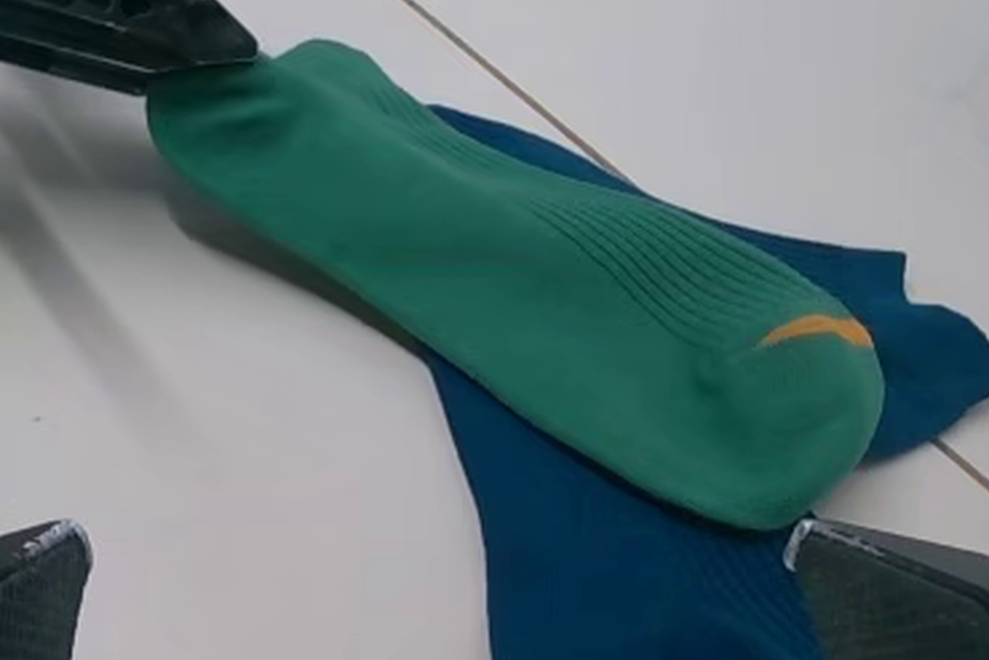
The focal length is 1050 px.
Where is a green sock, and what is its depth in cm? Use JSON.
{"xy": [666, 348], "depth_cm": 26.2}
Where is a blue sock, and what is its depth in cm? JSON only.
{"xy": [656, 647], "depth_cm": 21.4}
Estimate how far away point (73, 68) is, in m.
0.28
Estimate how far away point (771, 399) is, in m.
0.26
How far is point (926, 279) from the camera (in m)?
0.34
